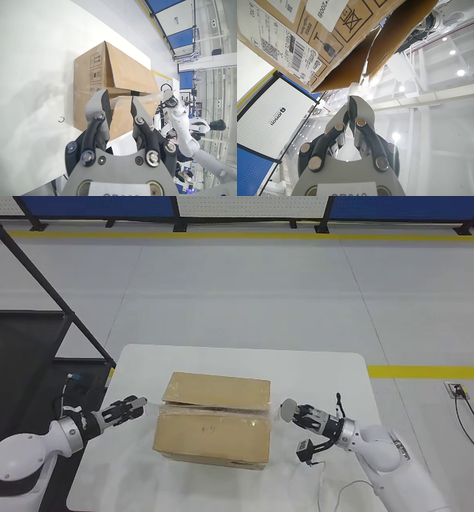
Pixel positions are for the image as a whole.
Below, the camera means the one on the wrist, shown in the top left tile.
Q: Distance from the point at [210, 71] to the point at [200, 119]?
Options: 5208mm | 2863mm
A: 5208mm
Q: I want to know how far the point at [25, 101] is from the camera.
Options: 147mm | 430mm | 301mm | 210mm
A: 210mm
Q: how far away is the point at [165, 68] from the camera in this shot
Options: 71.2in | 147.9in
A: 147.9in
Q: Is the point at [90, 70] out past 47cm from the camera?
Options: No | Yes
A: No
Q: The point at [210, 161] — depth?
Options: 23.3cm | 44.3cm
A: 44.3cm
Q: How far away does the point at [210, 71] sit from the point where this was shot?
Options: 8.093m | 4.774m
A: 4.774m
